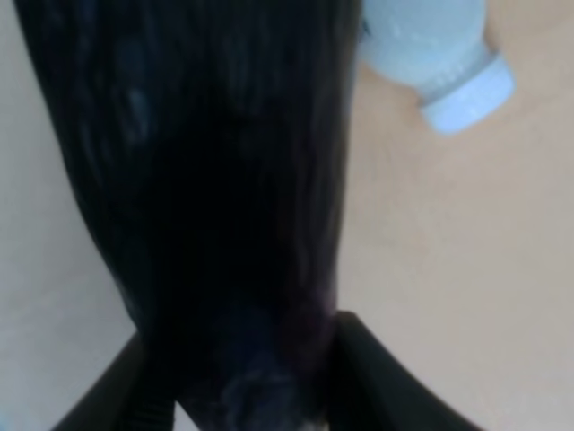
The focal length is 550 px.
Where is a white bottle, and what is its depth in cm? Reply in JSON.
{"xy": [423, 44], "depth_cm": 22.4}
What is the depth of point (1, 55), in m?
0.264
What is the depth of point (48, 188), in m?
0.278
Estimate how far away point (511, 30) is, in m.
0.269
